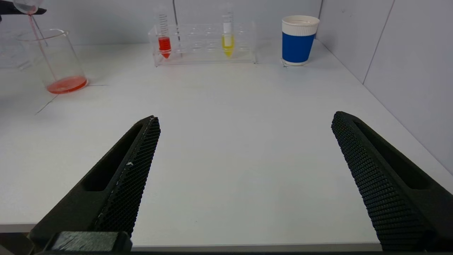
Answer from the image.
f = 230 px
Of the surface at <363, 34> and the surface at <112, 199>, the surface at <112, 199> is higher.
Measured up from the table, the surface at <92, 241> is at 0.158 m.
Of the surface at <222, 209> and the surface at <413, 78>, the surface at <222, 209> is lower.
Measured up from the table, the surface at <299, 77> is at 0.000 m.
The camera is 0.217 m above the table.
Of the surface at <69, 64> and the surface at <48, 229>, the surface at <69, 64> is lower.
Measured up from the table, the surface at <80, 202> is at 0.156 m.
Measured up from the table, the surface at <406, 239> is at 0.144 m.
